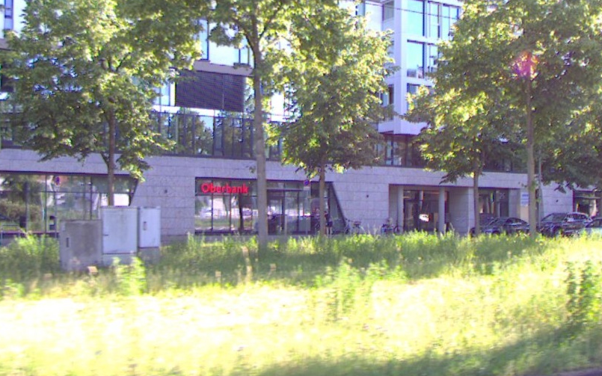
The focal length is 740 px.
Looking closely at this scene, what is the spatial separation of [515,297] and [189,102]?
38809 millimetres

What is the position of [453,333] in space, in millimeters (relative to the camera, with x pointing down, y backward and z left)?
(1258, -6710, -1370)

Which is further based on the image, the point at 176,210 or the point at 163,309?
the point at 176,210

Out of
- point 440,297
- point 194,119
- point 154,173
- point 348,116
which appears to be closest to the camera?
point 440,297

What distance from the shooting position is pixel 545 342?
635 cm

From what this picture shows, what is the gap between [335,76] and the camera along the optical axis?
31138 mm

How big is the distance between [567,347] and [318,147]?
28.3 m

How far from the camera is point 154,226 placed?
1618cm

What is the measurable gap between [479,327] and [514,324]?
73 cm

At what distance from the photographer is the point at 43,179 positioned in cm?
4020

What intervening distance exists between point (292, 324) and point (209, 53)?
1588 inches

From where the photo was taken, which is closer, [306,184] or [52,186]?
[52,186]

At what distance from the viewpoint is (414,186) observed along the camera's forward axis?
189 ft

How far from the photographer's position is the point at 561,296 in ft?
26.8

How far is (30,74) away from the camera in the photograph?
26.9 metres

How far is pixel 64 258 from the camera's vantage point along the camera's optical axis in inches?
595

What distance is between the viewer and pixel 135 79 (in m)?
30.1

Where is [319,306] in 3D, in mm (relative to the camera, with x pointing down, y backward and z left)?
(1378, -8910, -214)

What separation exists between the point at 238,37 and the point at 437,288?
10.7m

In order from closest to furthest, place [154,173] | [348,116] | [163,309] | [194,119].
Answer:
[163,309], [348,116], [154,173], [194,119]

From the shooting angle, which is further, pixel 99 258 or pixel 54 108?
pixel 54 108

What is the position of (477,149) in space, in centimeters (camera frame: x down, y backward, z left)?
(-192, -3948, -929)

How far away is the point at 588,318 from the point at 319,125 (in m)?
24.2
